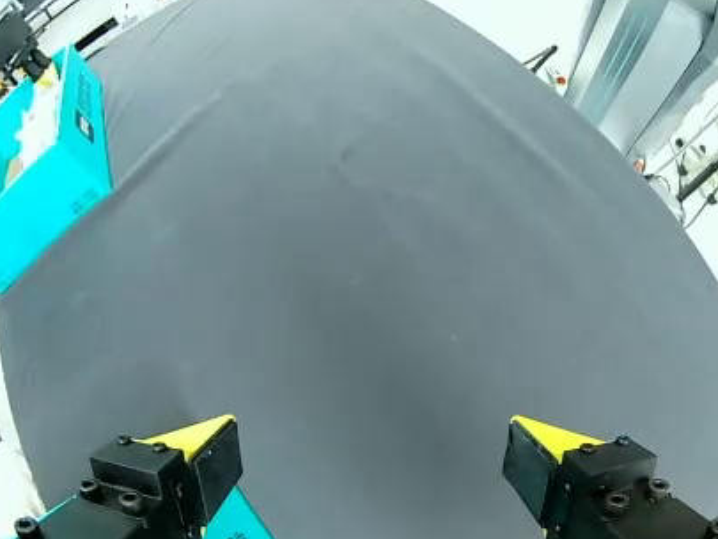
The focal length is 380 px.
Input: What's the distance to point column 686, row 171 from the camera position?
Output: ~124.3 cm
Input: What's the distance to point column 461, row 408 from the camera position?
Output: ~33.7 cm
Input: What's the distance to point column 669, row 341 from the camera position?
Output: ~33.7 cm
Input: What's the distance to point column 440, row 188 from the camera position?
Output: ~42.7 cm
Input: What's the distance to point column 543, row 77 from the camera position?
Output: ~100.1 cm
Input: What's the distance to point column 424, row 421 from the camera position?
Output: ~33.5 cm
